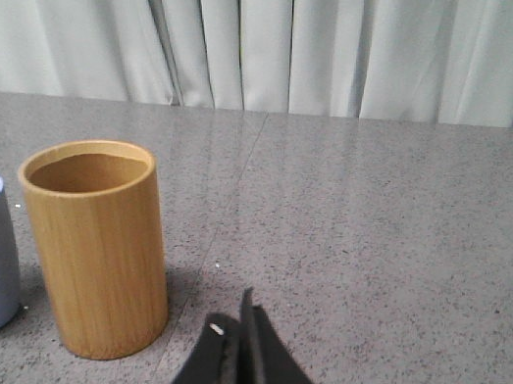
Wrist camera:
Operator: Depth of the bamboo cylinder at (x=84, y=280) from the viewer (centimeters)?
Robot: 30.5 cm
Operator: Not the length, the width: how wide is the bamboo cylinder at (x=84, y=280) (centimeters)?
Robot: 7.7 cm
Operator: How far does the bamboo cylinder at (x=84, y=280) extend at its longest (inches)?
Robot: 5.9 in
